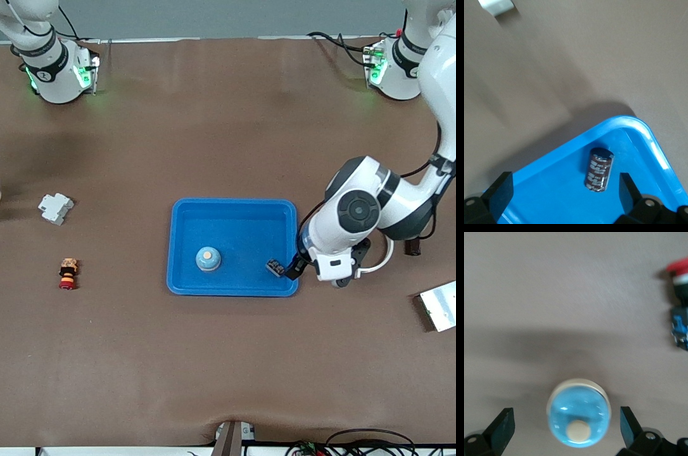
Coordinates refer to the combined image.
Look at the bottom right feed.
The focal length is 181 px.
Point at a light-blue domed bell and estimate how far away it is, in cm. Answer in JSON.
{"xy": [578, 418], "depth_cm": 15.8}
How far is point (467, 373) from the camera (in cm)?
19.2
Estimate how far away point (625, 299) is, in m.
0.17
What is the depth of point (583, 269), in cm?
16.8
